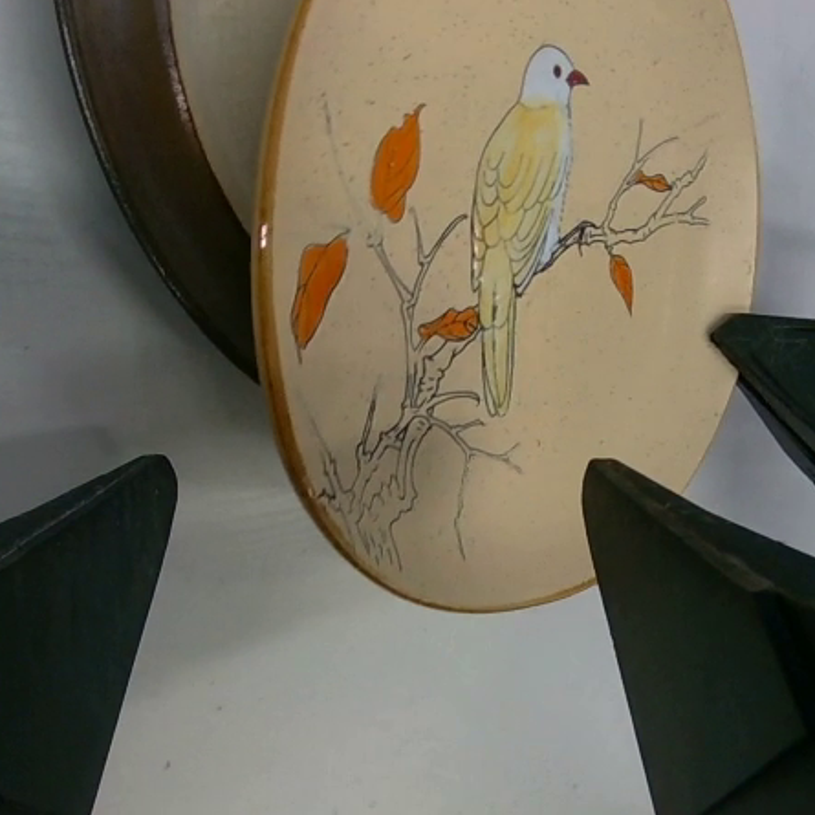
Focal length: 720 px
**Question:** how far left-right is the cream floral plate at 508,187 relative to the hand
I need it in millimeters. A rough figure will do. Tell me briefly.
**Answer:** Best guess: 33 millimetres right.

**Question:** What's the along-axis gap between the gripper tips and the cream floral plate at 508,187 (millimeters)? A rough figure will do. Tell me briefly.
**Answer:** 84 millimetres or so.

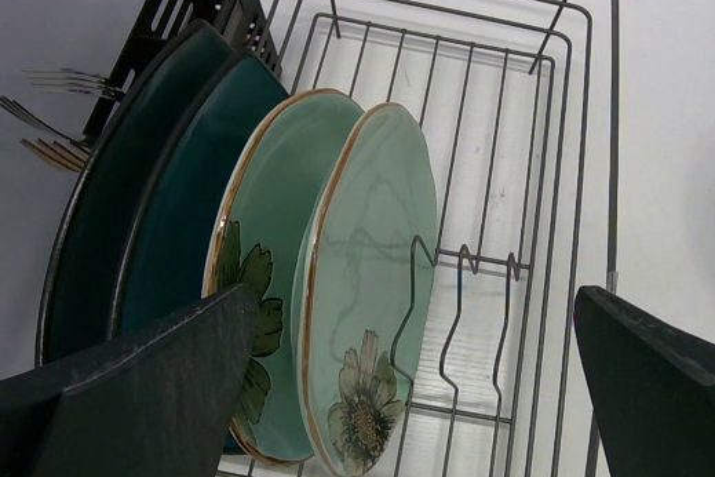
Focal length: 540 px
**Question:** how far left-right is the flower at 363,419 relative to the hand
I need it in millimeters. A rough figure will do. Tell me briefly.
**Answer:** Best guess: 32 millimetres left.

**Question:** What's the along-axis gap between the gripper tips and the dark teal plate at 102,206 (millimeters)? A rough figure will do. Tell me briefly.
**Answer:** 54 millimetres or so.

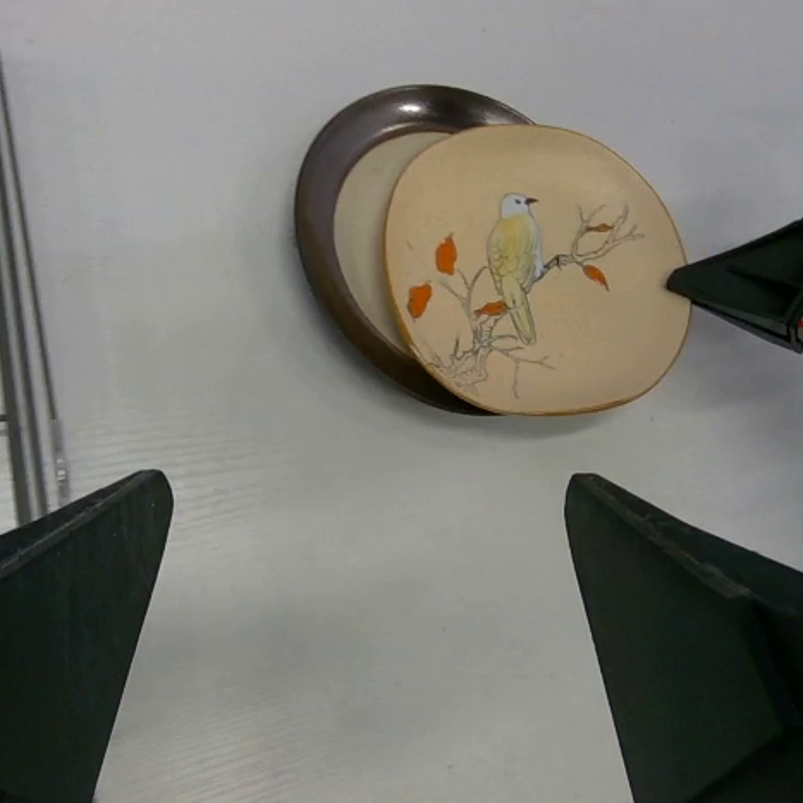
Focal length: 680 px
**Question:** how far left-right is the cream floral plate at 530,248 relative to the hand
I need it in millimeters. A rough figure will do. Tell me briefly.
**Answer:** Best guess: 93 millimetres right.

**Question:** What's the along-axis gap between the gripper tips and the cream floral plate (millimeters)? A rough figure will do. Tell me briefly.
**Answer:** 272 millimetres or so.

